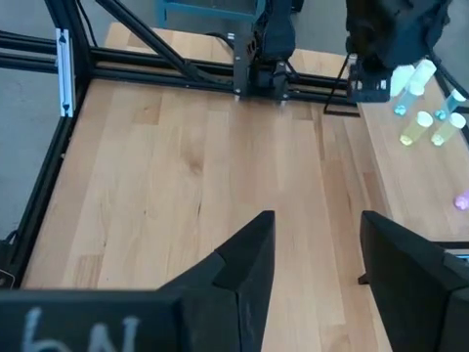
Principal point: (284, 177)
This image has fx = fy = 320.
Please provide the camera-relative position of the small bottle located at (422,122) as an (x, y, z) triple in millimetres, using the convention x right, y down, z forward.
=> (221, -81, 494)
